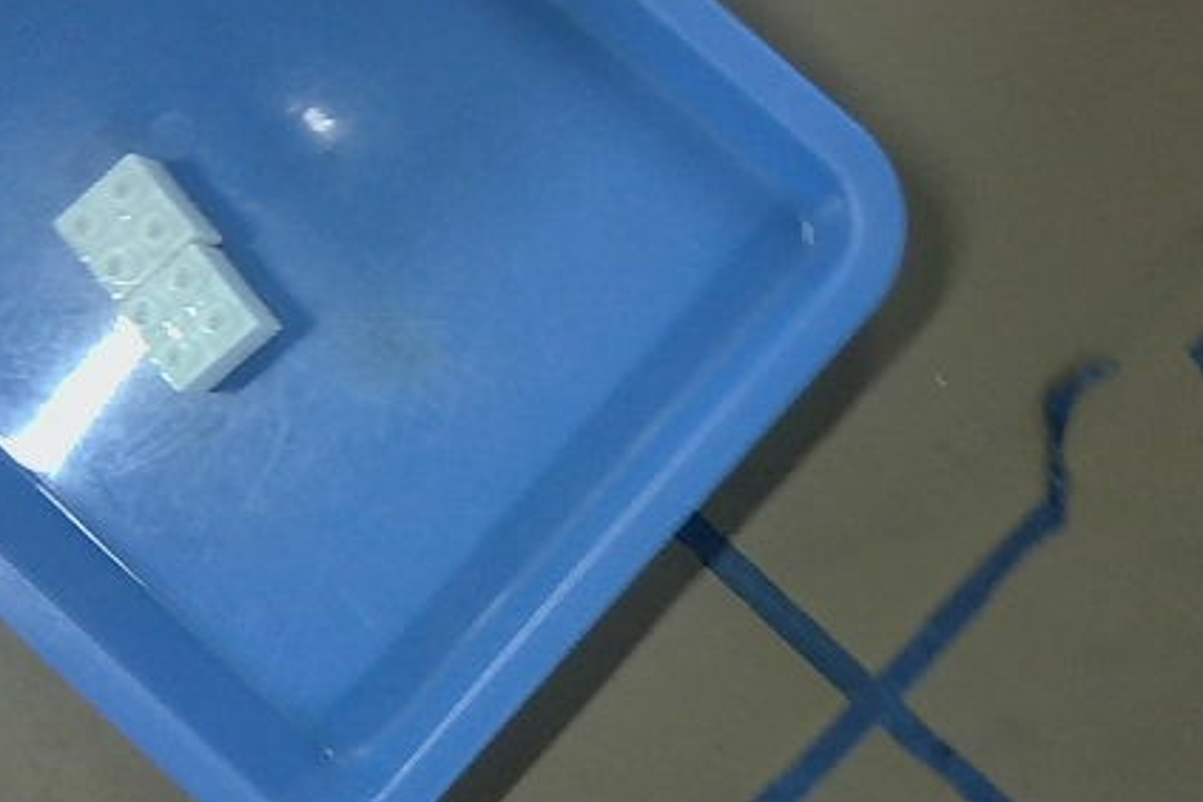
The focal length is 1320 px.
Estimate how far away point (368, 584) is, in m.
0.399
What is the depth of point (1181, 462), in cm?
37.7
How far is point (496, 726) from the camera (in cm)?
36.3
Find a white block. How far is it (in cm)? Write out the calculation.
Position in the image: (132, 223)
Opposite edges: (89, 266), (179, 191)
Apparent size = sqrt((179 - 89)**2 + (266 - 191)**2) = 117 px
Actual size ~ 3.5 cm
Depth = focal length * actual size / apparent size = 1320 * 3.5 / 117 = 39.5 cm
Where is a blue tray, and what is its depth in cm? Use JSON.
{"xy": [555, 231], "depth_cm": 39.5}
